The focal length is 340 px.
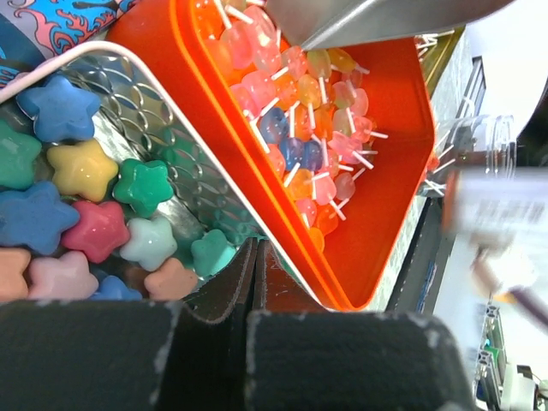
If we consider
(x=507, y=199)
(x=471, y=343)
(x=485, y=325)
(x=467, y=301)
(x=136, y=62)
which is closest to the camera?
(x=136, y=62)

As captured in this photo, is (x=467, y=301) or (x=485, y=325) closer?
(x=467, y=301)

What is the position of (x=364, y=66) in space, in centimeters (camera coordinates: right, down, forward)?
(7.6, -11.7, 27.6)

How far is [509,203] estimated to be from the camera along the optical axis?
122 millimetres

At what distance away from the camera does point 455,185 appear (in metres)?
0.13

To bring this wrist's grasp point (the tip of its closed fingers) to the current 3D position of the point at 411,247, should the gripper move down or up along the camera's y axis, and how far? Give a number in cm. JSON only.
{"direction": "down", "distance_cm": 3.2}

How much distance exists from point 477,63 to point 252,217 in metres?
0.73

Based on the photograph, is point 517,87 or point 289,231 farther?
point 517,87

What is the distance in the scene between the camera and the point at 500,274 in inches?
5.72

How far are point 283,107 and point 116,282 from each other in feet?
0.47

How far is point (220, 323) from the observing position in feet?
0.15

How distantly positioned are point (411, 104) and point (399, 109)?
0.01 metres

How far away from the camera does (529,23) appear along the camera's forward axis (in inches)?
23.33

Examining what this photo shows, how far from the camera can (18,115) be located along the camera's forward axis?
0.11 metres

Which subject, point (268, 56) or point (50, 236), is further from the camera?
point (268, 56)

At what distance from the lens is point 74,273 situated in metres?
0.12

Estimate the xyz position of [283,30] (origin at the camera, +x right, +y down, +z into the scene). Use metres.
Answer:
(0.007, -0.111, 0.208)

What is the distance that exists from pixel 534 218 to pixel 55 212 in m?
0.17

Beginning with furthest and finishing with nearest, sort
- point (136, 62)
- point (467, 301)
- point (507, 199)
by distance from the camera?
point (467, 301) → point (507, 199) → point (136, 62)

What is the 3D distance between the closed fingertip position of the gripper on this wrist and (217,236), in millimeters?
25

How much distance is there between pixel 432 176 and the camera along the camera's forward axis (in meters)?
0.39

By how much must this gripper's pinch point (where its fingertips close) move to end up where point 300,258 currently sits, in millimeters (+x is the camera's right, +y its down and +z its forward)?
(19, 6, 8)

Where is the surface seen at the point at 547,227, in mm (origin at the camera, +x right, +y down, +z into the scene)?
(98, 7, 118)

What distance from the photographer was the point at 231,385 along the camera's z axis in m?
0.07

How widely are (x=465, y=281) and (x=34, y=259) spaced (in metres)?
0.69

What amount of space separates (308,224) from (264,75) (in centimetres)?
9.9

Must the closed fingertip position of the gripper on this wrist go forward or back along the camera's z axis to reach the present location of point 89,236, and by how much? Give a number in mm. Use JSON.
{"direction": "back", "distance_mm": 28}
